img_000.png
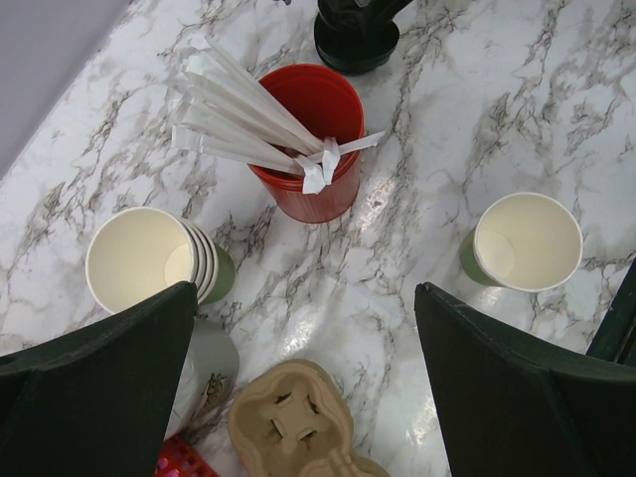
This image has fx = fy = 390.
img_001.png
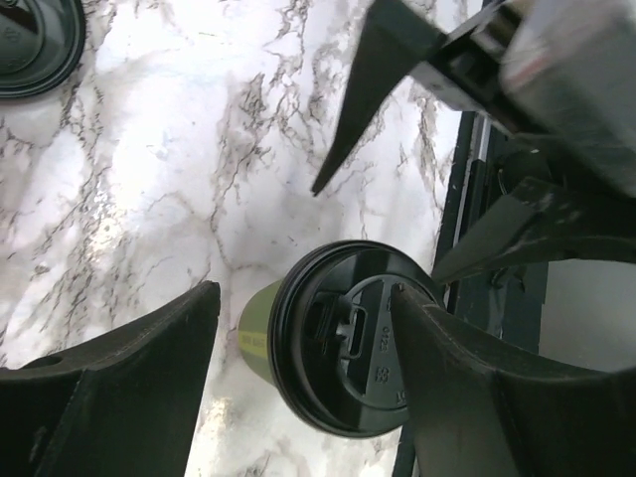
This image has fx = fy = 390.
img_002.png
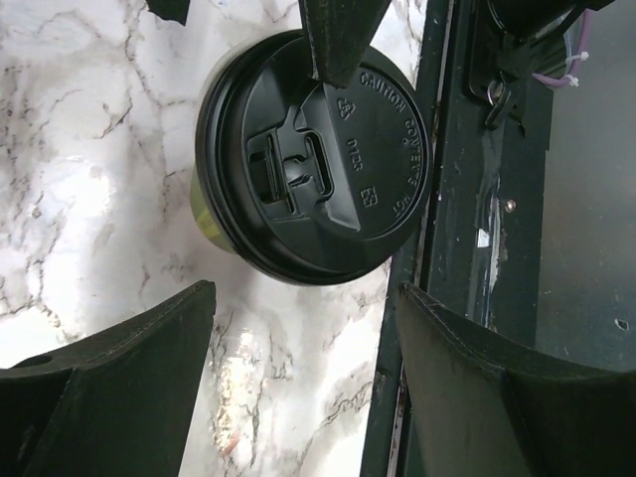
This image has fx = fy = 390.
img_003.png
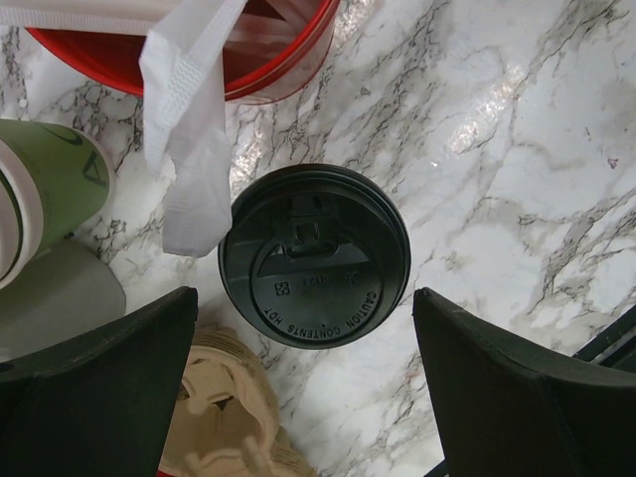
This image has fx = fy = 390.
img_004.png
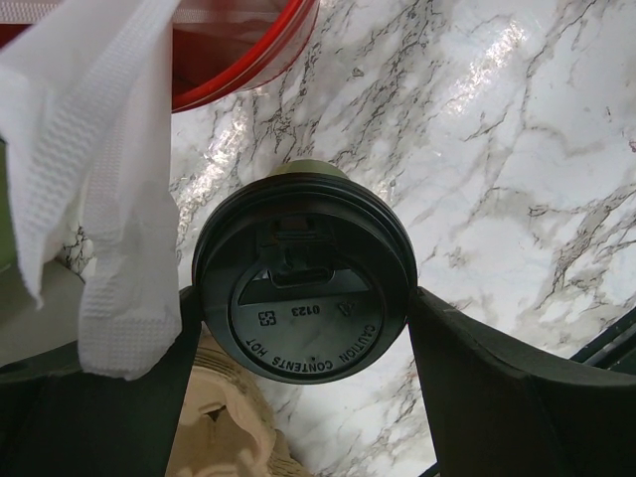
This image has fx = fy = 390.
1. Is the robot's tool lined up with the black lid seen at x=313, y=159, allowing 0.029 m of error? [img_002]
No.
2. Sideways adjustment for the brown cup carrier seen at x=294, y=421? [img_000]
0.020 m to the left.
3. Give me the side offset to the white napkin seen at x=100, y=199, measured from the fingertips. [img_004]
0.027 m to the left.
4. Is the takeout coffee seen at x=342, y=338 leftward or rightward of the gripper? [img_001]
Right.
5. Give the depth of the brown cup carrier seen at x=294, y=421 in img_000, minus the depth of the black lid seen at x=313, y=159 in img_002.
0.273 m.
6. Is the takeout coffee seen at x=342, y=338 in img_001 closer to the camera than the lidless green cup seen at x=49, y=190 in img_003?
Yes.
